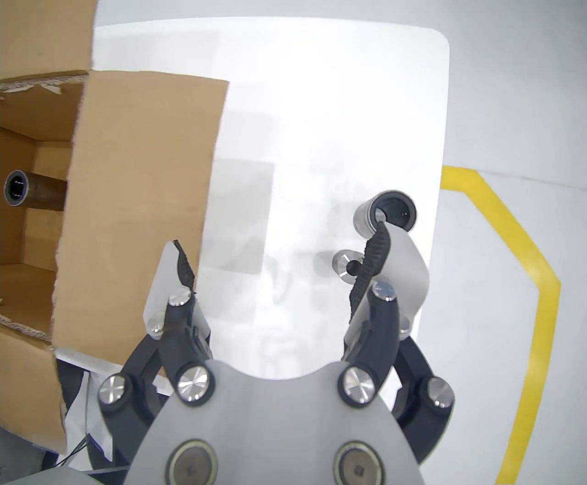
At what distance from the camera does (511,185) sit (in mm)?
810

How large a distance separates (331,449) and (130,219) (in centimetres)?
18.0

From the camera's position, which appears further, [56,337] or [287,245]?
[287,245]

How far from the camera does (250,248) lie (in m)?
0.312

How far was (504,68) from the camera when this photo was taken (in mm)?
855

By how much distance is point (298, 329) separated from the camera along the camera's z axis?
301mm

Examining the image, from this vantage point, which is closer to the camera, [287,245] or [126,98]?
[126,98]

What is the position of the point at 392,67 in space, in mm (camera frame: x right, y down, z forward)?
(153, -236, 291)

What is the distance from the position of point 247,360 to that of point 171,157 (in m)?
0.281

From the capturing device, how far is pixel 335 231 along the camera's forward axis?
11.75 inches

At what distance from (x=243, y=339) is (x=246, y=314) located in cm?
3.7

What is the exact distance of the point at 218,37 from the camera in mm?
327

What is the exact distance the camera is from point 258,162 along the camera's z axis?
314mm

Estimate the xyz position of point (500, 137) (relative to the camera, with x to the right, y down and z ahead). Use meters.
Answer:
(0.909, -0.408, 0.832)

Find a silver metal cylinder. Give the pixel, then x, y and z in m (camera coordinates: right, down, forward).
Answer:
[385, 214], at (0.134, -0.026, 0.289)

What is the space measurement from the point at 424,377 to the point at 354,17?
4.746 ft

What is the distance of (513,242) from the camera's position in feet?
2.595

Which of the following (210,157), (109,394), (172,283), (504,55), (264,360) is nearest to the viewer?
(109,394)
